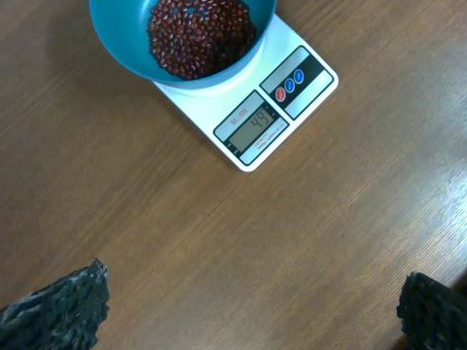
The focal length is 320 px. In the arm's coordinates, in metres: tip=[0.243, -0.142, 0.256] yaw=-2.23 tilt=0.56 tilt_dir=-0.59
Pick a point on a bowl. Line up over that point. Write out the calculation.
Bowl: at (121, 16)
Going straight down, the gripper lands at: (268, 230)
Error right in the image ≈ -0.145 m
Error up in the image ≈ 0.210 m
Image right, in the arm's axes = (cos(yaw), sin(yaw)) = (cos(-2.23), sin(-2.23)) = (-0.612, -0.790)
Image up, in the arm's axes = (-sin(yaw), cos(yaw)) = (0.790, -0.612)
Move = error right · image right + error up · image up = -0.145 · (-0.612, -0.790) + 0.210 · (0.790, -0.612) = (0.255, -0.014) m
New position = tip + move = (0.243, -0.142) + (0.255, -0.014) = (0.498, -0.156) m
Length of the move = √(0.255² + (-0.014)²) = 0.255 m
Lined up before the move (within 0.02 m)? 0.255 ≥ 0.02, so no
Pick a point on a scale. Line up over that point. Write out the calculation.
Scale: at (249, 111)
Going straight down, the gripper lands at: (268, 230)
Error right in the image ≈ -0.022 m
Error up in the image ≈ 0.131 m
Image right, in the arm's axes = (cos(yaw), sin(yaw)) = (cos(-2.23), sin(-2.23)) = (-0.612, -0.790)
Image up, in the arm's axes = (-sin(yaw), cos(yaw)) = (0.790, -0.612)
Move = error right · image right + error up · image up = -0.022 · (-0.612, -0.790) + 0.131 · (0.790, -0.612) = (0.117, -0.063) m
New position = tip + move = (0.243, -0.142) + (0.117, -0.063) = (0.360, -0.205) m
Length of the move = √(0.117² + (-0.063)²) = 0.133 m
Lined up before the move (within 0.02 m)? 0.133 ≥ 0.02, so no
